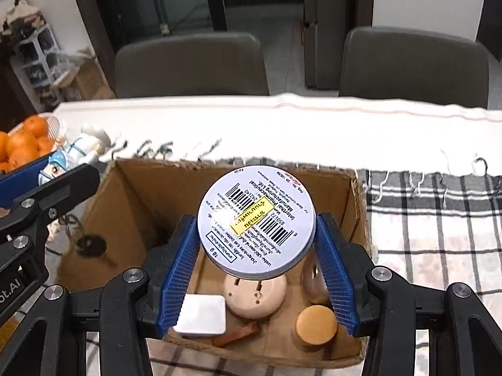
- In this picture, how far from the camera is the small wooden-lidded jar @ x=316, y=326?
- roughly 21.9 cm
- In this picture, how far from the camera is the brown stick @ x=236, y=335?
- roughly 24.6 cm
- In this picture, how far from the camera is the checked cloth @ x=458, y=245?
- roughly 29.1 cm
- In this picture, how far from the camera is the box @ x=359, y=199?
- roughly 20.4 cm
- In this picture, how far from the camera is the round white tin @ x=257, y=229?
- roughly 10.8 cm
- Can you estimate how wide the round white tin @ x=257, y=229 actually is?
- roughly 4.8 cm
